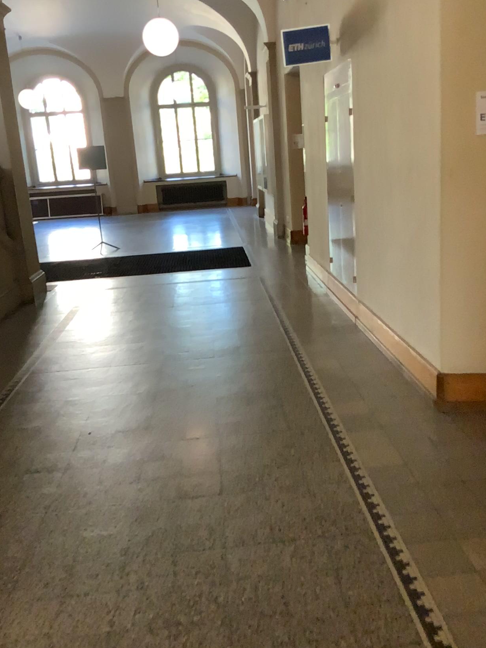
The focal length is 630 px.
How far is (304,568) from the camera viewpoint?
239 centimetres

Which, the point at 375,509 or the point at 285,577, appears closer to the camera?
the point at 285,577

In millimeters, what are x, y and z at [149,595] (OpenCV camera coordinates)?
(-339, 980, 2321)

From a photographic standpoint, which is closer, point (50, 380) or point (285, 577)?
point (285, 577)

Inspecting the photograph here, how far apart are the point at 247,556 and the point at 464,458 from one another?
125 centimetres

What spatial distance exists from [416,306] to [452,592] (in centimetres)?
205

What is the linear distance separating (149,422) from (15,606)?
5.03ft

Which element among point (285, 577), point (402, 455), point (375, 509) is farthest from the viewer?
point (402, 455)

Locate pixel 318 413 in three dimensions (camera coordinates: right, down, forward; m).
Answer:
(0.45, 0.53, 3.73)

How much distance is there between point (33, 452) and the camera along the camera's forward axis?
3.51 meters

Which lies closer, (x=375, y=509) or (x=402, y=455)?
(x=375, y=509)

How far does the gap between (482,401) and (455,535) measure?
1318 millimetres

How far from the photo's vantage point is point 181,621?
2.18 metres

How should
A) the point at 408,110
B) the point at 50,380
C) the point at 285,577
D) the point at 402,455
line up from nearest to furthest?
the point at 285,577, the point at 402,455, the point at 408,110, the point at 50,380

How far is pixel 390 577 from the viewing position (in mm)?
2307

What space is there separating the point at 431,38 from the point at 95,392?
9.79 ft

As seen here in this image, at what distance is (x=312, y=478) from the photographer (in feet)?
9.87

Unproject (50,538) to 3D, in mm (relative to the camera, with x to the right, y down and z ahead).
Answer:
(-810, 905, 2703)

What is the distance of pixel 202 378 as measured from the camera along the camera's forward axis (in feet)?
14.5

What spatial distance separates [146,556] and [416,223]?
2.42 meters

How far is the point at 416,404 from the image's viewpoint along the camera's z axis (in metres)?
3.75

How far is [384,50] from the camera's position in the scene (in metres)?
4.05

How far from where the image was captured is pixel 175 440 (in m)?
3.51
